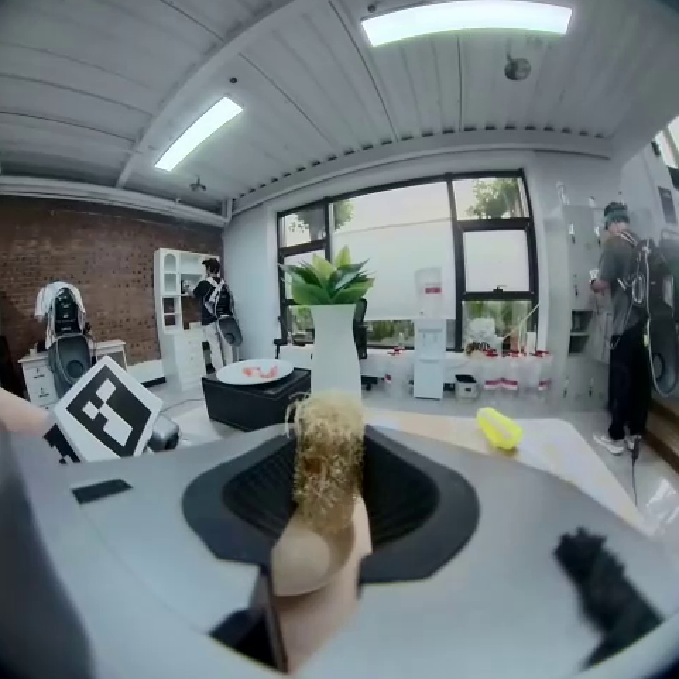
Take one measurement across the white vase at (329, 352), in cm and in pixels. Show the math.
Physical span ≈ 7.5 cm
Endpoints: (312, 352), (355, 352)
Apparent span = 355 - 312 = 43 px
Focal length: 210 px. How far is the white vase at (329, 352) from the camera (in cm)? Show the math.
Depth = focal length × physical span / apparent span = 210 × 7.5 / 43 = 36.6 cm
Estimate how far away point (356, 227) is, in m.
2.960
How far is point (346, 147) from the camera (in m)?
2.281
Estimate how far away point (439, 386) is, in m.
2.094
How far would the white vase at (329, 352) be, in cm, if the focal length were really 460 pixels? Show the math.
Depth = focal length × physical span / apparent span = 460 × 7.5 / 43 = 80.2 cm
